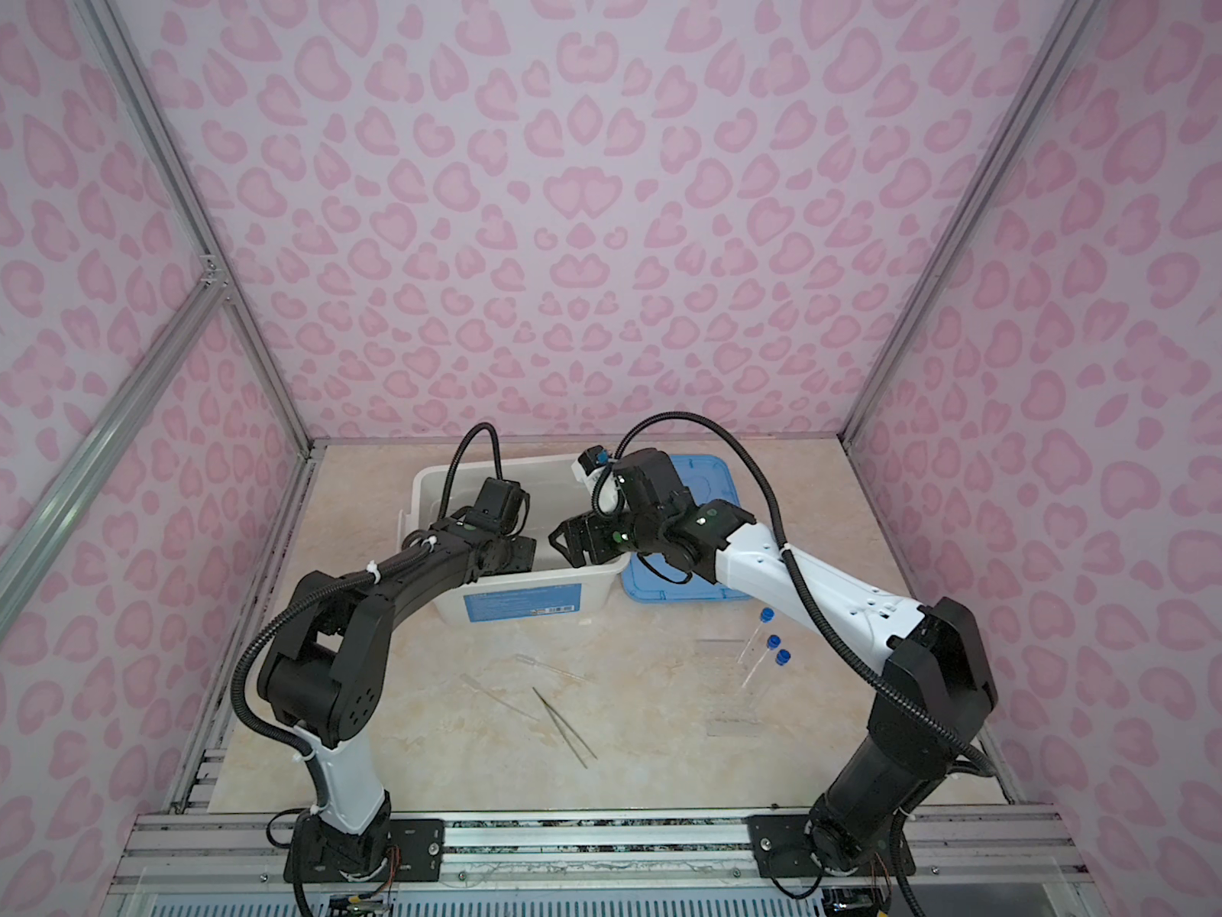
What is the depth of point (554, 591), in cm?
87.7
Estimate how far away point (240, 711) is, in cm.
45.2
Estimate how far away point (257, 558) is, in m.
1.101
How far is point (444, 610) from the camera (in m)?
0.916
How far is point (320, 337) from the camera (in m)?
1.071
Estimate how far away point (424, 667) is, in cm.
91.8
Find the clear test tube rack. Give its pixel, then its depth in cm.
(745, 715), 85.8 cm
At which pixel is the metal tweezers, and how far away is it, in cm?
(551, 710), 86.8 cm
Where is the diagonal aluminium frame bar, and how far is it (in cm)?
(133, 397), 73.7 cm
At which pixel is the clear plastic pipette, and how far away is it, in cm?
(522, 657), 92.3 cm
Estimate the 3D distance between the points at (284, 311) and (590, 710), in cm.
86.2
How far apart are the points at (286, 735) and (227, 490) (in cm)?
63.4
